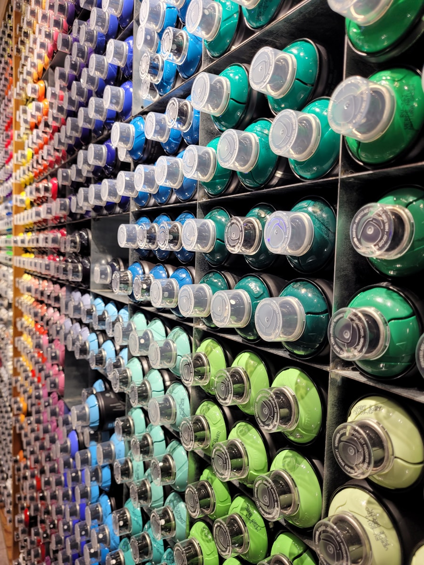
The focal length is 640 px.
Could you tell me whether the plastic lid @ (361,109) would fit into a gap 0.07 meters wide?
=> yes
